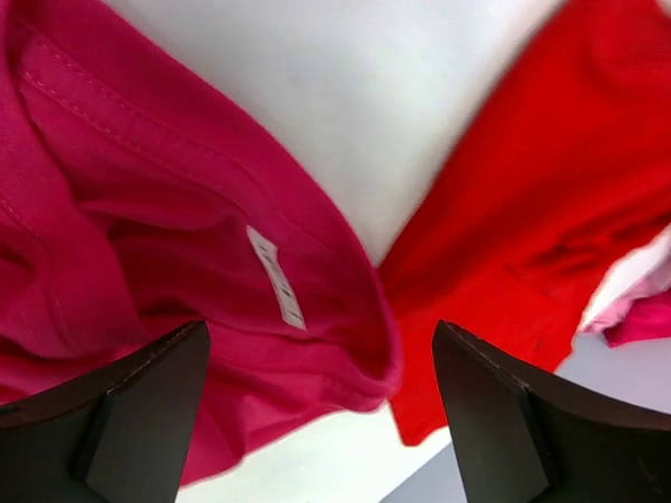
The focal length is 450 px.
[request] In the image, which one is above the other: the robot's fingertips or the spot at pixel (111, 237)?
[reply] the spot at pixel (111, 237)
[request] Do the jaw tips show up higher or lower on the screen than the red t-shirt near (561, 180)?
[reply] lower
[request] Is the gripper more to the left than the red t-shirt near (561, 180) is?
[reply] yep
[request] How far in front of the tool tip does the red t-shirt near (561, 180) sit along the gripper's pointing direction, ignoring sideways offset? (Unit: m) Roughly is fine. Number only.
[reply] 0.06
